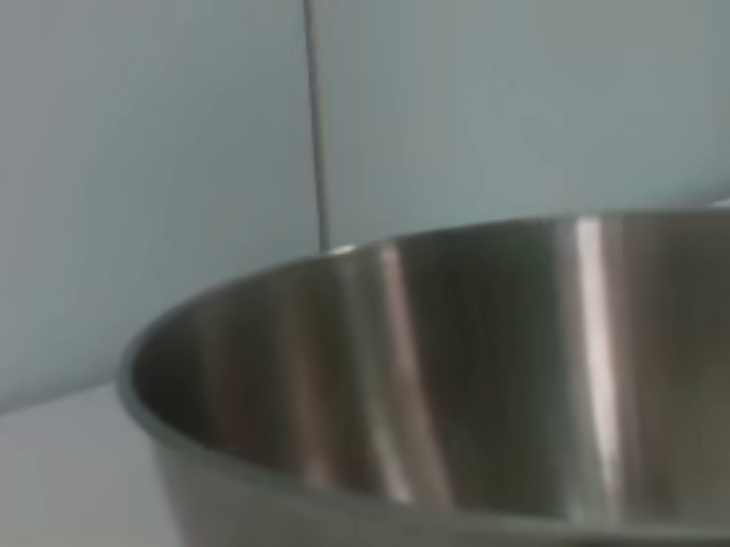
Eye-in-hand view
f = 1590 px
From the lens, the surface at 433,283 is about 37.6 centimetres away.
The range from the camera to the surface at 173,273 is 64.9 centimetres.
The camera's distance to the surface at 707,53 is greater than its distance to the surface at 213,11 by 24.7 centimetres.
